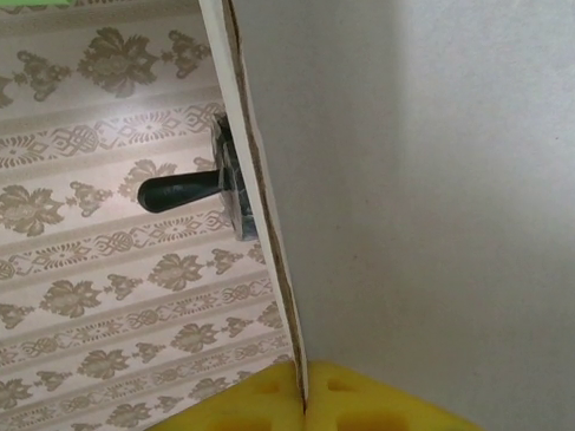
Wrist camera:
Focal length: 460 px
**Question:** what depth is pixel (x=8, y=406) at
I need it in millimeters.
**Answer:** The camera is 669 mm from pixel (x=8, y=406).

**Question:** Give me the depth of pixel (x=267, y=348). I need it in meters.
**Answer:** 0.779 m or so.

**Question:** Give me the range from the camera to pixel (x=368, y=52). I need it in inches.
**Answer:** Approximately 3.6 in.

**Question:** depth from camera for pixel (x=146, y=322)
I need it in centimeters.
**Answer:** Estimated at 65.9 cm.

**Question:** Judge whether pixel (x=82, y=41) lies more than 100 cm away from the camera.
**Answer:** no

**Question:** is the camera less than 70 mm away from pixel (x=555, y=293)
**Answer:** no

